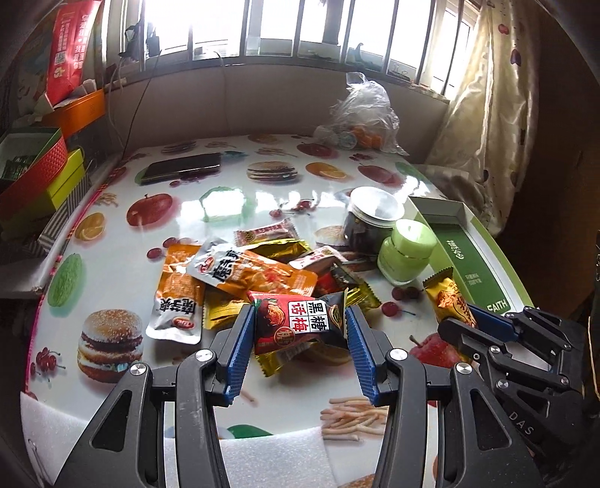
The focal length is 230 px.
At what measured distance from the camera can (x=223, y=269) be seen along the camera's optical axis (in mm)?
212

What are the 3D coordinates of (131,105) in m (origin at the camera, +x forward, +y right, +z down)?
(0.394, -0.442, -0.388)

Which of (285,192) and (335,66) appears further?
(335,66)

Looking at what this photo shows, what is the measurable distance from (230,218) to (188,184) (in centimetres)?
13.1

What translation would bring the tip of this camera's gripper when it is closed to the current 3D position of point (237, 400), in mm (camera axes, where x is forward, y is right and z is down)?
(27, -49, 87)

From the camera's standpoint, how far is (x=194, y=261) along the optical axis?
21.6 cm

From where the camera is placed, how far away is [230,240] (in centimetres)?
27.8

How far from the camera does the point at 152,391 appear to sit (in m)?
0.060

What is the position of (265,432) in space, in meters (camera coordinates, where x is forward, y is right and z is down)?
(0.141, -0.026, 0.144)

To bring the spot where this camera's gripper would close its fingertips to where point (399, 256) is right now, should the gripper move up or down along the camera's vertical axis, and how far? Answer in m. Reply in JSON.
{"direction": "up", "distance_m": 0.030}

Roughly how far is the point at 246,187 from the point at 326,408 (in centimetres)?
32.8

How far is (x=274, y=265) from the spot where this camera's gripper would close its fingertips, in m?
0.101

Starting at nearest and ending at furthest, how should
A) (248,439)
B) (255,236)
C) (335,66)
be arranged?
(248,439) → (255,236) → (335,66)

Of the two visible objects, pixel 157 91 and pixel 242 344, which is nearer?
pixel 242 344

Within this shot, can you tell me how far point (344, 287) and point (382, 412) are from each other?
126 millimetres

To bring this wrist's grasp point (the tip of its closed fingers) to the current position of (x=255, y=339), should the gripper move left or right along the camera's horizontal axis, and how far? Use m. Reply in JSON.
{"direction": "left", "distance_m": 0.021}

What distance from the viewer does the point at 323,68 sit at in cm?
48.4

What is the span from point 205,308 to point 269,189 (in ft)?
0.751

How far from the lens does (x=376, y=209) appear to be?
25.2 cm

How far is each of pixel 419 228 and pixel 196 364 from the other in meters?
0.245

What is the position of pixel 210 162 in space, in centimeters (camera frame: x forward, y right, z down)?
(39.9, -16.8, -17.2)

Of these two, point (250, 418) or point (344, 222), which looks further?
point (344, 222)

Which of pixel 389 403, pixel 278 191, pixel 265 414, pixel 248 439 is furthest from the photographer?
pixel 278 191

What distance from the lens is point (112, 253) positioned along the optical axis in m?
0.238

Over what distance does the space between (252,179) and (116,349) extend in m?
0.326

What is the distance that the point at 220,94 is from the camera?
1.561 ft

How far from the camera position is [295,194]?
360mm
